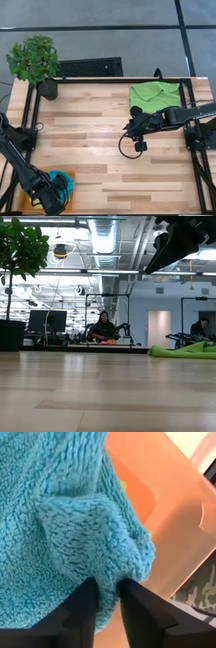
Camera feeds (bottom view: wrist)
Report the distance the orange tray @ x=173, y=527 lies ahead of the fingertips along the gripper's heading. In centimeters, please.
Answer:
approximately 8.5 centimeters
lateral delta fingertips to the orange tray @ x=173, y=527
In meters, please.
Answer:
right by 0.065 meters
